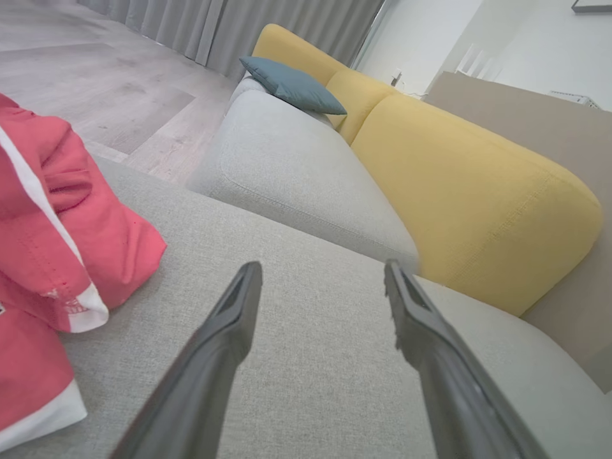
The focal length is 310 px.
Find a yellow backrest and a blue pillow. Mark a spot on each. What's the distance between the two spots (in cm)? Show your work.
Yellow backrest: pixel (500, 214), depth ~ 70.2 cm
Blue pillow: pixel (291, 85), depth ~ 158.6 cm
Gap in the image plane ~ 93.4 cm
Depth gap = 158.6 - 70.2 = 88.4 cm
Distance = sqrt(gap in the image plane**2 + depth gap**2) = sqrt(93.4**2 + 88.4**2) = 128.6 cm
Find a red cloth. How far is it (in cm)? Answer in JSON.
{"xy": [30, 231], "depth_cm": 15.7}
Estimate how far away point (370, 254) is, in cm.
72.2
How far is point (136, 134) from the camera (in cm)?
129.1
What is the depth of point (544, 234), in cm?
69.5
